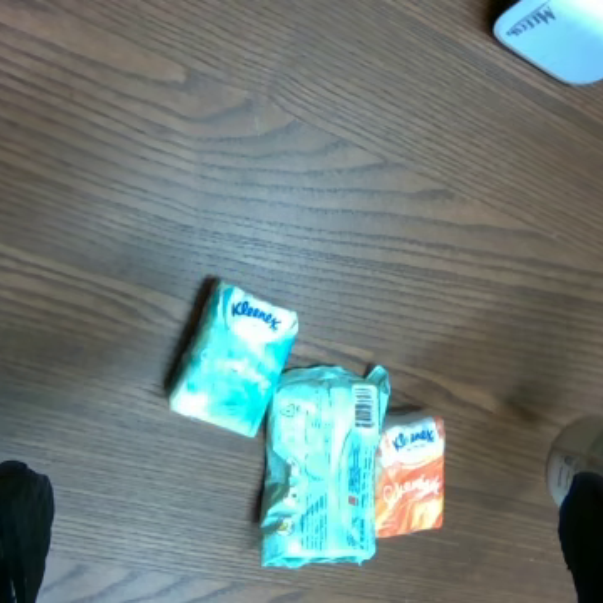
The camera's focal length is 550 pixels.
the depth at the scanner seen at (x=582, y=25)?
(A) 323 mm
(B) 178 mm
(A)
In which direction and by how much should the end effector translate sideways to align with the scanner seen at (x=582, y=25)?
(A) 169 mm to the right
(B) 169 mm to the left
(A)
